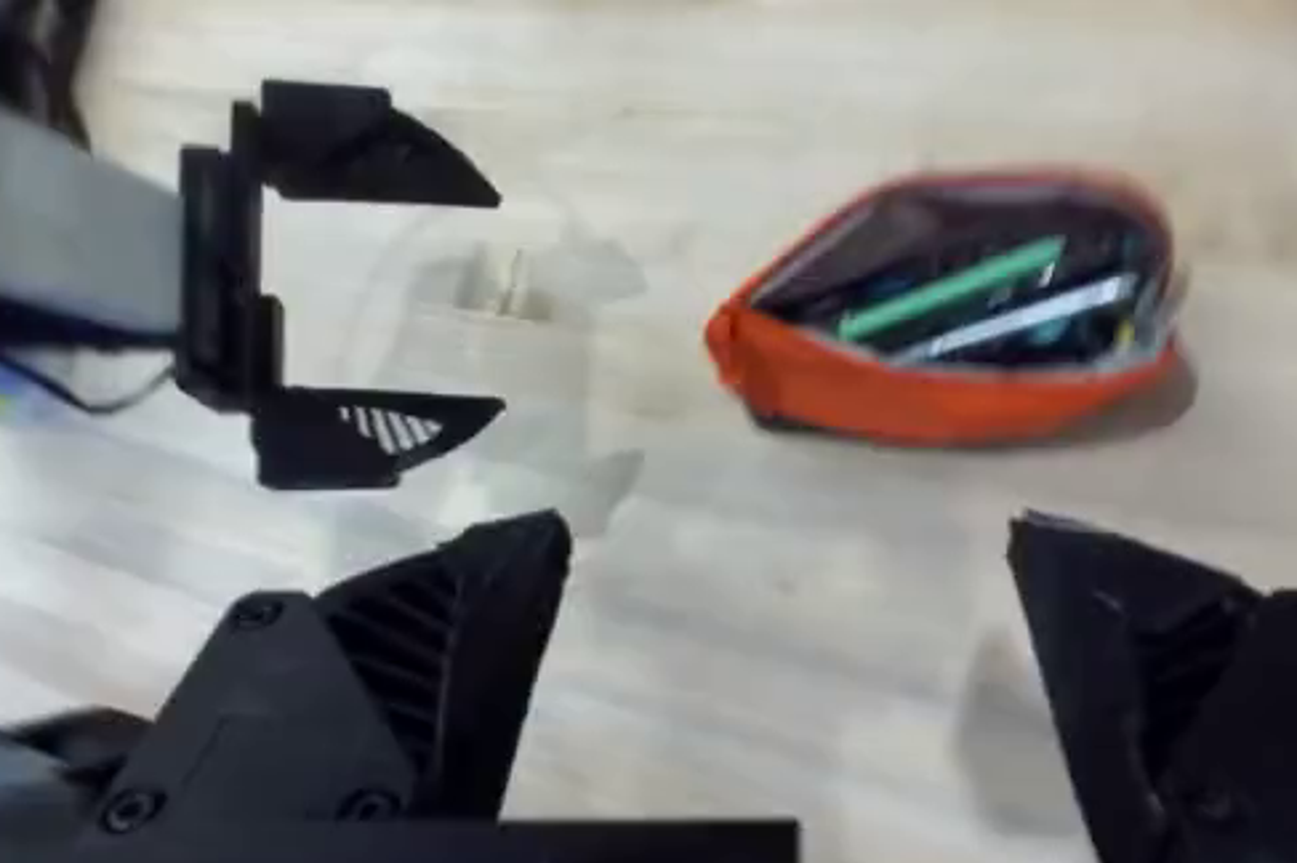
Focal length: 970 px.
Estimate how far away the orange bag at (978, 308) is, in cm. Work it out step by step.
True size: about 21.1 cm
Edge pixels: (711, 317), (1164, 302)
Size in the image = sqrt((1164 - 711)^2 + (317 - 302)^2) = 453 px
Distance = focal length * true size / size in the image = 970 * 21.1 / 453 = 45.2 cm
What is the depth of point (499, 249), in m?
0.631
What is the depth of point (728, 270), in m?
0.569
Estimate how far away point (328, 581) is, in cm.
62.0
